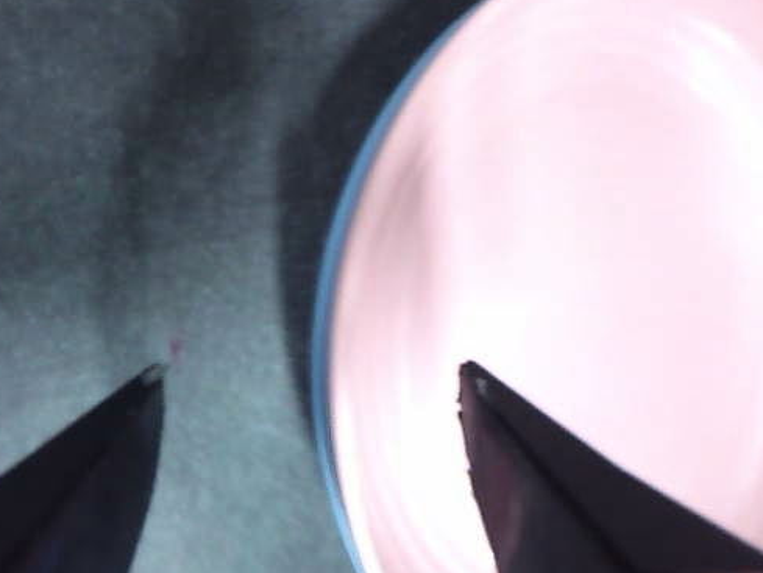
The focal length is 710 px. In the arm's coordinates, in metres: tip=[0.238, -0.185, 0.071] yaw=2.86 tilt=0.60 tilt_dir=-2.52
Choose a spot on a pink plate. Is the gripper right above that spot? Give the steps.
Pink plate: pixel (581, 231)
Where the gripper would land: (238, 361)
Gap right in the picture ≈ 0.096 m
Gap up in the picture ≈ 0.032 m
Picture right, in the arm's axes = (cos(yaw), sin(yaw)) = (cos(2.86), sin(2.86)) = (-0.961, 0.278)
Picture up, in the arm's axes = (-sin(yaw), cos(yaw)) = (-0.278, -0.961)
Move = gap right × picture right + gap up × picture up = 0.096 × (-0.961, 0.278) + 0.032 × (-0.278, -0.961) = (-0.101, -0.004) m
Goal = tip + move = (0.238, -0.185) + (-0.101, -0.004) = (0.137, -0.189) m
Distance to move = √((-0.101)² + (-0.004)²) = 0.101 m
Lined up (within 0.02 m)? 0.101 ≥ 0.02, so no
